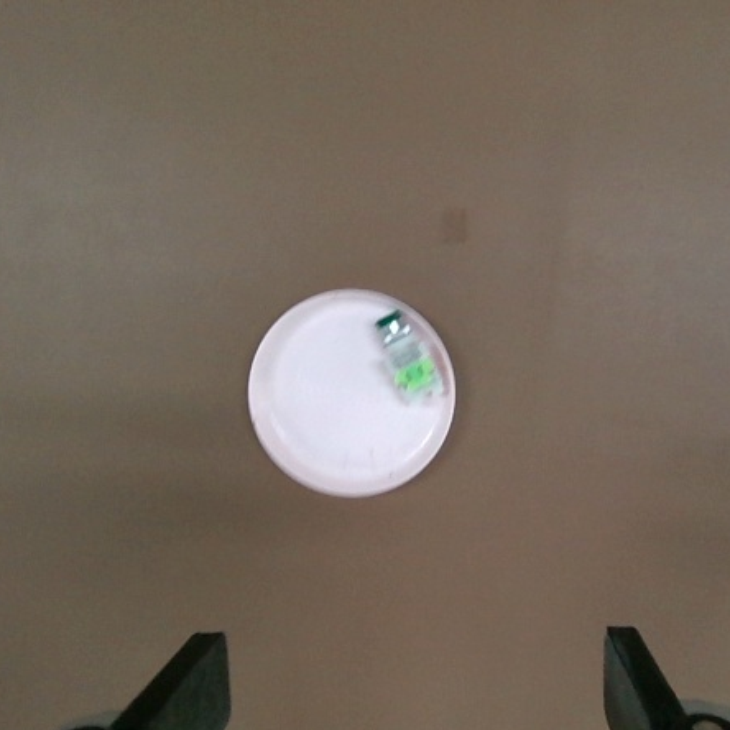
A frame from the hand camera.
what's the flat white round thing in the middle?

it's a plate.

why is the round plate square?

it's not square, it's round

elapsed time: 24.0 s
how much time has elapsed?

24.0 seconds have elapsed.

What left/right and up/down correction puts the plate seen at (x=316, y=418) dead ahead of the jaws, in cm?

left by 12.4 cm and up by 0.9 cm

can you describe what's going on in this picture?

a white round plate sits on a plain brown surface, with a small clear and green item resting near its right edge. two dark gripper fingers poke in at the bottom corners, and the rest of the surface is mostly bare.

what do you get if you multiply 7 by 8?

7 times 8 is 56.

The plate seen at (x=316, y=418) — depth, in cm?

about 59.0 cm

